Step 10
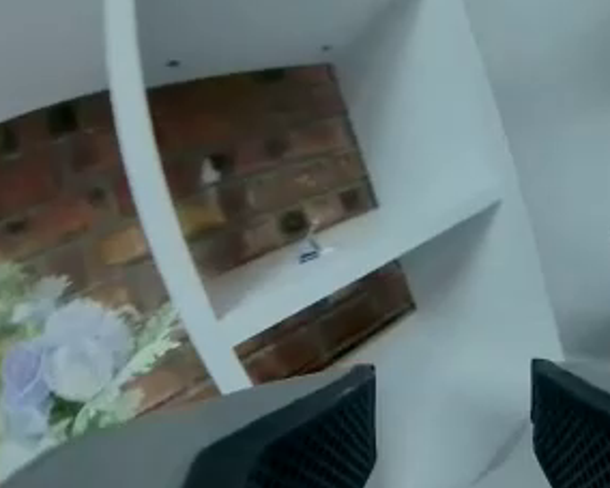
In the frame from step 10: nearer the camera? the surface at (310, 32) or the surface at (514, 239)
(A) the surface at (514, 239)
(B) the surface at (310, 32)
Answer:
(A)
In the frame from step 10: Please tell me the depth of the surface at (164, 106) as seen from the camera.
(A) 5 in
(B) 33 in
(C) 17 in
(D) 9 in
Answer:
(C)
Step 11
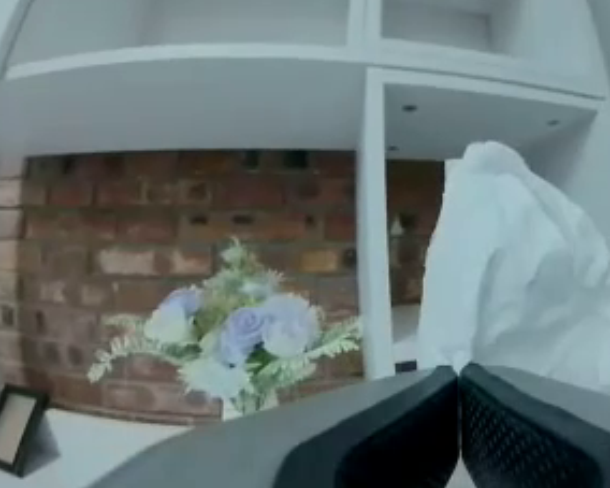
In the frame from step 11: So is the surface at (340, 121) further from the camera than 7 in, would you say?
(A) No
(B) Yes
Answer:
(B)
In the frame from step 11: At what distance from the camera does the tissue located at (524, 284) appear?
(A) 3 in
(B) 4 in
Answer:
(B)
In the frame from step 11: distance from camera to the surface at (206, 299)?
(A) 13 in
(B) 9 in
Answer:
(A)
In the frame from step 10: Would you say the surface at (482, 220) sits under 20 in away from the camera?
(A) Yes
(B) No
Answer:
(A)
